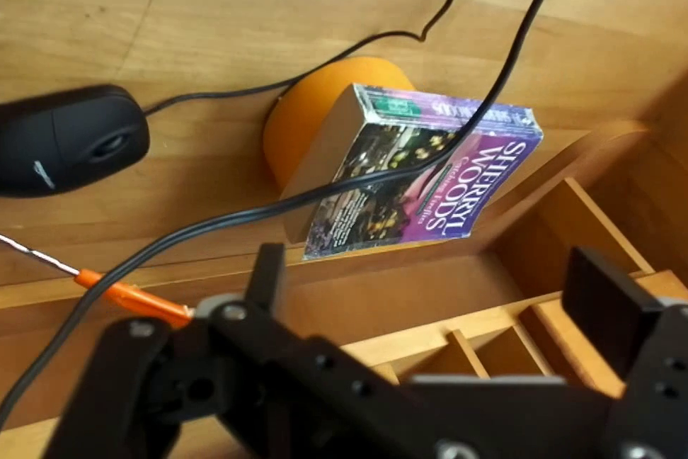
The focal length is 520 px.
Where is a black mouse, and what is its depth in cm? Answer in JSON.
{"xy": [36, 146], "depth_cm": 26.5}
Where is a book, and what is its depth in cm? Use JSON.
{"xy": [388, 128], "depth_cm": 28.3}
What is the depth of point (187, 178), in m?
0.365
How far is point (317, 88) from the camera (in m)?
0.327
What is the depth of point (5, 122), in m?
0.260
